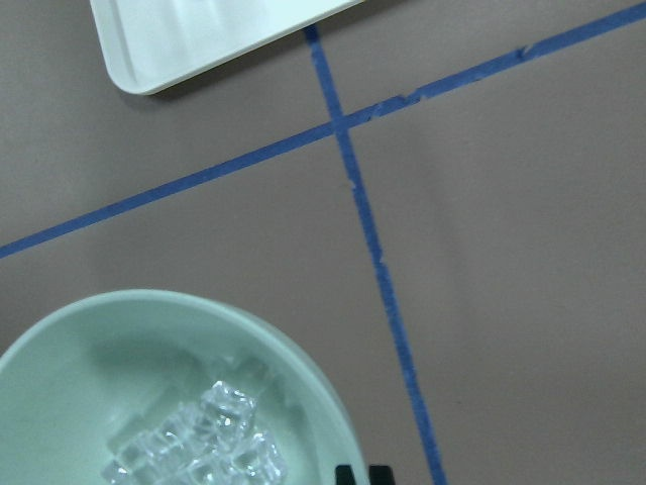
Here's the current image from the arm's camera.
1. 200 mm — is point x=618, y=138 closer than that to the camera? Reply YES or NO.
NO
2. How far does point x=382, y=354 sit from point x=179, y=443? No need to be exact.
Somewhere around 175 mm.
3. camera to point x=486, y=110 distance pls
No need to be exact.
It's about 319 mm away.
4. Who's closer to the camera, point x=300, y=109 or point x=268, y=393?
That's point x=268, y=393.
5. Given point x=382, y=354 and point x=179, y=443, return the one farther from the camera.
I think point x=382, y=354.
